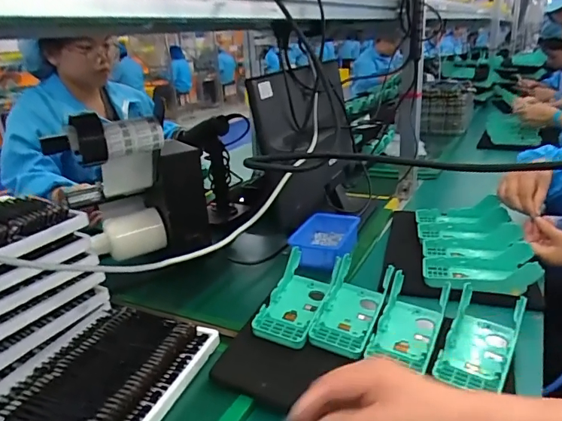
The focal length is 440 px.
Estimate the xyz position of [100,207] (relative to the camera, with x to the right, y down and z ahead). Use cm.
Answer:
(-34.6, -0.6, 84.6)

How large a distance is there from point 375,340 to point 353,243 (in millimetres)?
279

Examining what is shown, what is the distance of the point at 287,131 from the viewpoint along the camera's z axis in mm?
818

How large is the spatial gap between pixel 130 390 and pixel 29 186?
0.740m

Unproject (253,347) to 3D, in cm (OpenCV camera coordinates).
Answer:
(-3.6, 18.4, 59.0)

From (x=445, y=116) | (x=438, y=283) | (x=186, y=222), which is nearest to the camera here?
(x=438, y=283)

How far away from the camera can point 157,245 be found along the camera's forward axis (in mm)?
794

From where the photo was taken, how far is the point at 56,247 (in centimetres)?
61.2

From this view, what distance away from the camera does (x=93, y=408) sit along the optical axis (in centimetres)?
47.5

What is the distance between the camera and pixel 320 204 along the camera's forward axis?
86.5cm

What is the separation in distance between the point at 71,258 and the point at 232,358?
0.273 meters

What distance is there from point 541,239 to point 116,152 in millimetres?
729

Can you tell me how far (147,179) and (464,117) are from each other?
52.81 inches

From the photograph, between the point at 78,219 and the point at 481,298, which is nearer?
the point at 78,219

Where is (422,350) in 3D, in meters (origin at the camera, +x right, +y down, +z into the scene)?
(0.182, 0.181, 0.568)

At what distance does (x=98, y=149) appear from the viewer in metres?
0.628

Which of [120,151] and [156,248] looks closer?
[120,151]

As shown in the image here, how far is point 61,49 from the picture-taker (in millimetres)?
1121

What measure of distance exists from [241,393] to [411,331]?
0.250 m

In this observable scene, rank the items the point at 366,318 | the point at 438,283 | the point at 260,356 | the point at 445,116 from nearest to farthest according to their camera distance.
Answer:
the point at 260,356 → the point at 366,318 → the point at 438,283 → the point at 445,116

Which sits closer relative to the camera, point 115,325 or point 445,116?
point 115,325

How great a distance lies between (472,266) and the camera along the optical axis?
0.755m

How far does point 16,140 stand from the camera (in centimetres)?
105.1
